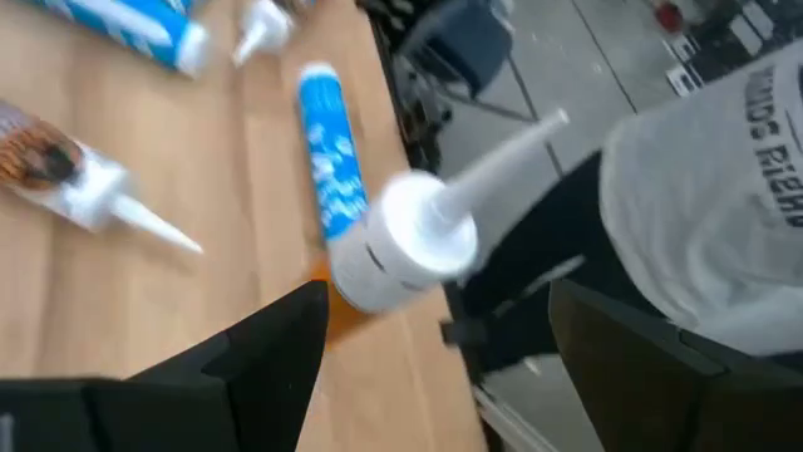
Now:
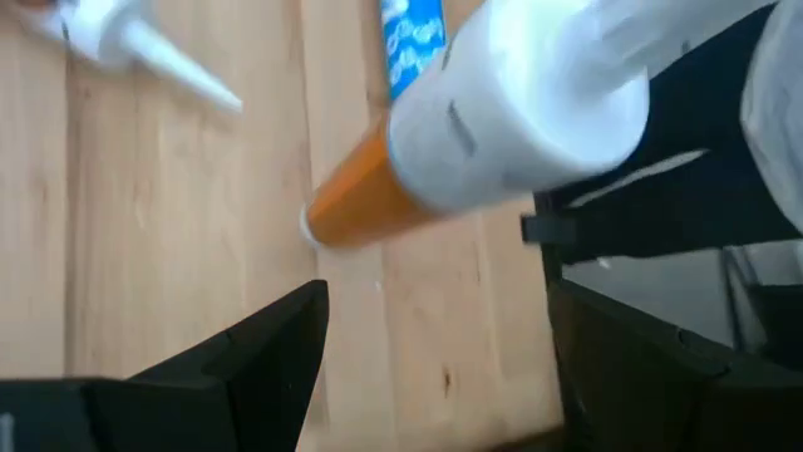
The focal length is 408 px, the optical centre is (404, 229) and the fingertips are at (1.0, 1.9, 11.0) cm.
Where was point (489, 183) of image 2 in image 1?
[395, 288]
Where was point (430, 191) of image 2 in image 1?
[361, 298]
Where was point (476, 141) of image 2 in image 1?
[382, 265]
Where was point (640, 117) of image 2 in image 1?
[473, 242]
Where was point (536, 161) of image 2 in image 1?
[416, 273]
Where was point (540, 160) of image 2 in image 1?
[418, 272]
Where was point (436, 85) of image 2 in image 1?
[359, 234]
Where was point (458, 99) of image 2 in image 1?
[372, 243]
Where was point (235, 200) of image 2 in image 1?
[194, 329]
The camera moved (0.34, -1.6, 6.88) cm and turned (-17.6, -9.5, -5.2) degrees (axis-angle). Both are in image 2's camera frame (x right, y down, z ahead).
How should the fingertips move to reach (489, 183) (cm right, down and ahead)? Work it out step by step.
Match in image 1: (395, 288)
Lens distortion: small
Without the rotation = (395, 288) rotated by (17.6, 9.5, 5.2) degrees = (464, 164)
Parallax in x = 464 - 489 = -25 px
Pixels from centre = 464 - 404 = 60 px
Depth = (focal length · move right - pixels from centre · move ahead) / parallax = (408 · 0.34 - 60 · 6.88) / (-25) = (138.72 - 412.8) / (-25) = -274.08 / (-25) = 11.0 cm
Right of the camera = (x - centre x) · depth / focal length = (489 - 404) · 11.0 / 408 = 2.3 cm
Down from the camera = (y - centre y) · depth / focal length = (183 - 229) · 11.0 / 408 = -1.2 cm
Offset = (right, down, depth) - fingertips = (2.3, -1.2, 11.0) - (1.0, 1.9, 11.0) = (1.3, -3.1, 0.0) cm
If I closed now, would that point be between the fingertips? no
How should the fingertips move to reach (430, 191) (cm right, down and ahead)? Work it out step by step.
Match in image 1: (361, 298)
Lens distortion: small
Without the rotation = (361, 298) rotated by (17.6, 9.5, 5.2) degrees = (429, 170)
Parallax in y = 170 - 191 = -21 px
Pixels from centre = 170 - 229 = -59 px
Depth = (focal length · move down - pixels from centre · move ahead) / parallax = (408 · (-1.6) - (-59) · 6.88) / (-21) = (-652.8 - (-405.92)) / (-21) = -246.88 / (-21) = 11.8 cm
Right of the camera = (x - centre x) · depth / focal length = (430 - 404) · 11.8 / 408 = 0.8 cm
Down from the camera = (y - centre y) · depth / focal length = (191 - 229) · 11.8 / 408 = -1.1 cm
Offset = (right, down, depth) - fingertips = (0.8, -1.1, 11.8) - (1.0, 1.9, 11.0) = (-0.2, -3.0, 0.8) cm
If I closed now, would that point be between the fingertips? no
